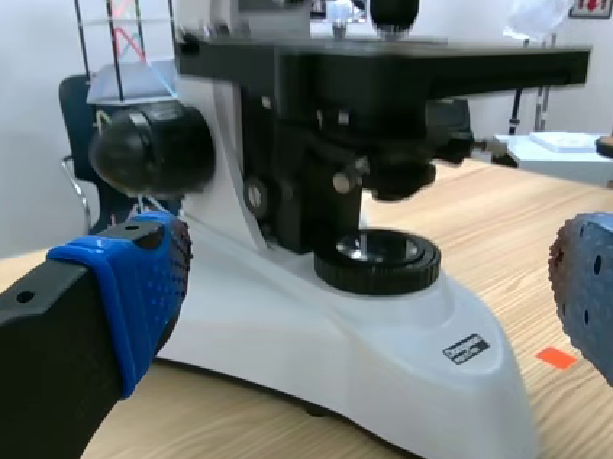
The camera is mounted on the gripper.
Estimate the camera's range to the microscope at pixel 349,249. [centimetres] 28.9 cm
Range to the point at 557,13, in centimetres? 218.2 cm
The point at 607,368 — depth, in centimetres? 10.6 cm
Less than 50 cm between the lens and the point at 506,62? yep
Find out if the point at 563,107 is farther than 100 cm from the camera yep
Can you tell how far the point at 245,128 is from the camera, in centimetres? 31.0 cm
